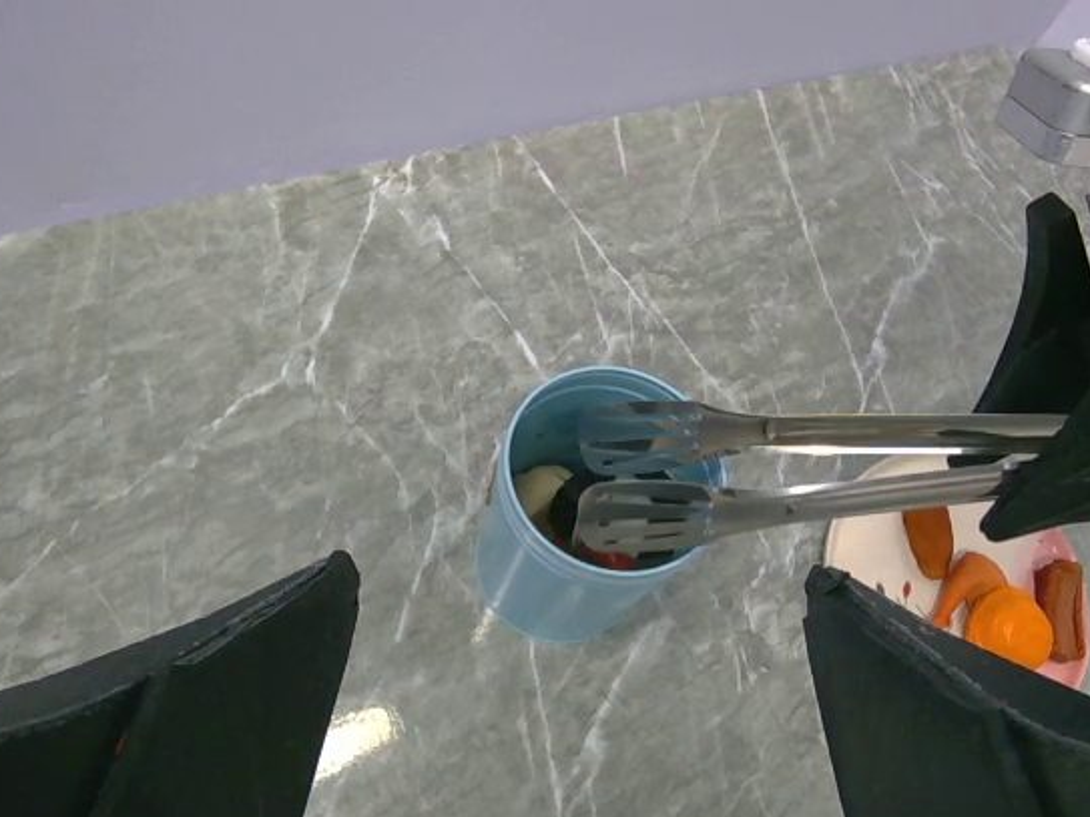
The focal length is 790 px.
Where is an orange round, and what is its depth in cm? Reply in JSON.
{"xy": [1006, 623], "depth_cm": 51.6}
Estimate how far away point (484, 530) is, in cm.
44.6
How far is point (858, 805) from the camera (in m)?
0.117
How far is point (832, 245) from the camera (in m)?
0.656
